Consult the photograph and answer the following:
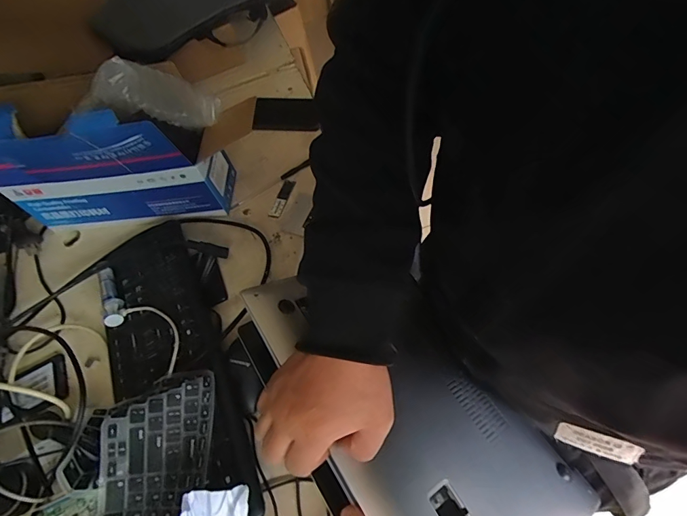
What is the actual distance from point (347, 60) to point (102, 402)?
496 mm

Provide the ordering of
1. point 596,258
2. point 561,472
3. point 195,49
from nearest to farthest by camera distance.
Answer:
1. point 596,258
2. point 561,472
3. point 195,49

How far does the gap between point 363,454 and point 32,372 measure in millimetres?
479

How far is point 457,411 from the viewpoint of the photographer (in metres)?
0.401

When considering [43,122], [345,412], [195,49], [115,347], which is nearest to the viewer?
[345,412]

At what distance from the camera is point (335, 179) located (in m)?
0.309

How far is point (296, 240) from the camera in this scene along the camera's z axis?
1.966 ft

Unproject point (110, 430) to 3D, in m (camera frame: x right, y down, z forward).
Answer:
(-0.241, 0.179, 0.405)

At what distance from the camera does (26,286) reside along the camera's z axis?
57.6 centimetres

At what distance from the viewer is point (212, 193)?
59.5 centimetres

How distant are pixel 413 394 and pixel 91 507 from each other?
0.344m

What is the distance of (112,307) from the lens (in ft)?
1.720

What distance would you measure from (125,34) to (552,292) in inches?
35.15

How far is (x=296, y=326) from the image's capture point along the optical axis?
0.399 metres

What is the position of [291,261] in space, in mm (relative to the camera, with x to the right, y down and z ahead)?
(-77, 6, 583)

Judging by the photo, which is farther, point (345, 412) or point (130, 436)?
point (130, 436)

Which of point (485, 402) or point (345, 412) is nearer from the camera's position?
point (345, 412)

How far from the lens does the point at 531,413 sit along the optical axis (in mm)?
317

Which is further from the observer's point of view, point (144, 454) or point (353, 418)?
point (144, 454)

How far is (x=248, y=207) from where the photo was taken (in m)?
0.641

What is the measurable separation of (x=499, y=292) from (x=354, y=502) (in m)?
0.201

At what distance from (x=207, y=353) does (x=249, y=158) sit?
1.149 feet

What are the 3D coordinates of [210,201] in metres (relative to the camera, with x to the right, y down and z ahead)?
(-0.206, -0.088, 0.606)
